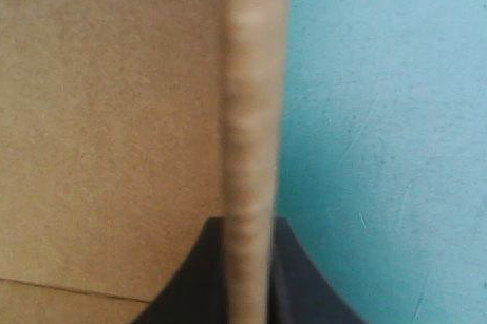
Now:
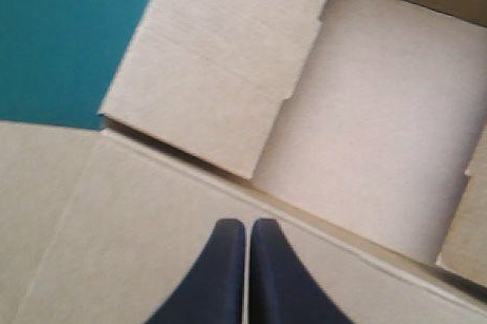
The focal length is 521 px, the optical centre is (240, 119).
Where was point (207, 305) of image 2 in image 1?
on the gripper
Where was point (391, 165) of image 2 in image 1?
out of view
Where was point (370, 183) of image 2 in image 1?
out of view
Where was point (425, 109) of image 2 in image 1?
out of view
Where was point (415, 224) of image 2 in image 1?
out of view
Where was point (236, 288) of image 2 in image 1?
on the gripper
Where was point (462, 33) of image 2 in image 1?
out of view
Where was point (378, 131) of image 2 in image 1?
out of view
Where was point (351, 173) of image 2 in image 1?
out of view
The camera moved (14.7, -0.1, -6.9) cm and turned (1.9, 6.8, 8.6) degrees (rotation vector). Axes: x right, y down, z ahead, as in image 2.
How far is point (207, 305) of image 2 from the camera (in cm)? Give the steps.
In image 1: it moves with the camera, so can't triangulate
Depth: about 8.2 cm
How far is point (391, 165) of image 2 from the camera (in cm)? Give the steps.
In image 1: out of view, so can't triangulate
Depth: about 37.1 cm
